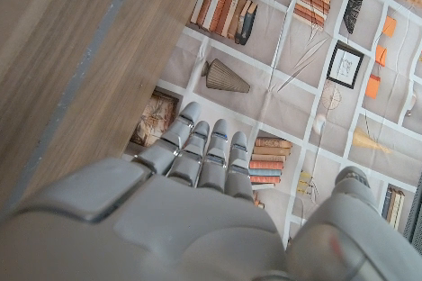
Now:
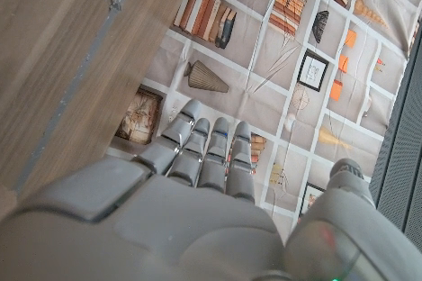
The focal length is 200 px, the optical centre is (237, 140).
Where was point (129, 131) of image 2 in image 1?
[144, 137]
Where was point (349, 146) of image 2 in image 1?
[390, 150]
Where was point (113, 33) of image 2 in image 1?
[120, 26]
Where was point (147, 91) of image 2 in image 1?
[162, 93]
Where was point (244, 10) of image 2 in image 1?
[266, 1]
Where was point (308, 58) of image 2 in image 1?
[339, 51]
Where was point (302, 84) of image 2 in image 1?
[333, 80]
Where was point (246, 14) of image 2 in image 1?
[268, 6]
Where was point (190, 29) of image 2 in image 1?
[207, 25]
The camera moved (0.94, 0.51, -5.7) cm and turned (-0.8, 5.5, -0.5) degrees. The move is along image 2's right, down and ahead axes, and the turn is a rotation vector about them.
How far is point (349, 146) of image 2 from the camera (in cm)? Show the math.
Match in image 1: (390, 150)
Lens distortion: small
Without the rotation = (390, 150) rotated by (0.8, -5.5, 0.5) degrees = (361, 148)
Parallax in x = 361 - 349 = 12 px
Pixels from centre = 361 - 237 = 124 px
Depth = (focal length * move right - pixels from centre * move ahead) / parallax = (200 * 0.94 - 124 * (-5.7)) / 12 = (188 - (-706.8)) / 12 = 894.8 / 12 = 74.6 cm
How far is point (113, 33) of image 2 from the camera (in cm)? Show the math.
Match in image 1: (120, 26)
Lens distortion: small, but non-square pixels can throw off triangulation
Depth: about 30.9 cm
